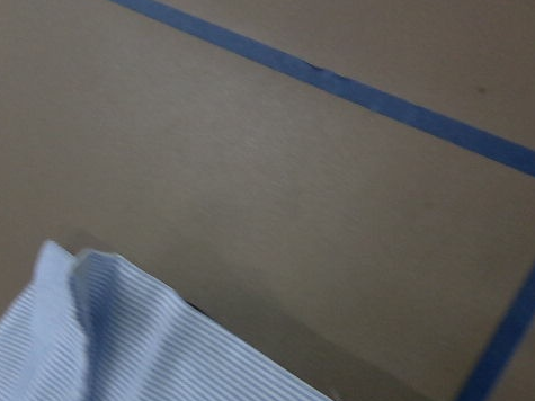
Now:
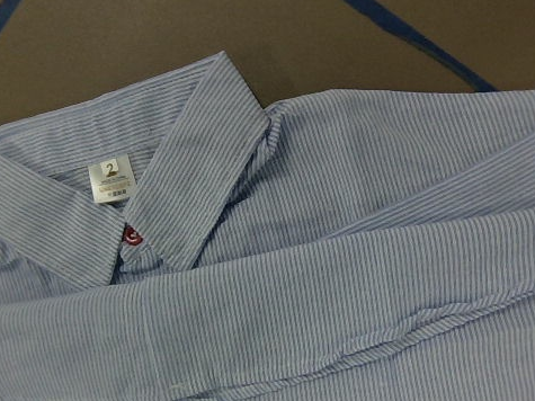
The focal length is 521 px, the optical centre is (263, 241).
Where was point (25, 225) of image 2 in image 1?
out of view
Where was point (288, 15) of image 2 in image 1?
out of view
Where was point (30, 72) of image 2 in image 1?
out of view
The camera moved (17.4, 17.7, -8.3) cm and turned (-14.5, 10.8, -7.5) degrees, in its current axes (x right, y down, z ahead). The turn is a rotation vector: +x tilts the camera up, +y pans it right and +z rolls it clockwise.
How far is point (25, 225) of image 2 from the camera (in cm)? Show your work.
Match in image 1: out of view, so can't triangulate
Depth ≈ 29.8 cm
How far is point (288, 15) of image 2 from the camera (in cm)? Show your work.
Match in image 1: out of view, so can't triangulate
Depth ≈ 28.9 cm
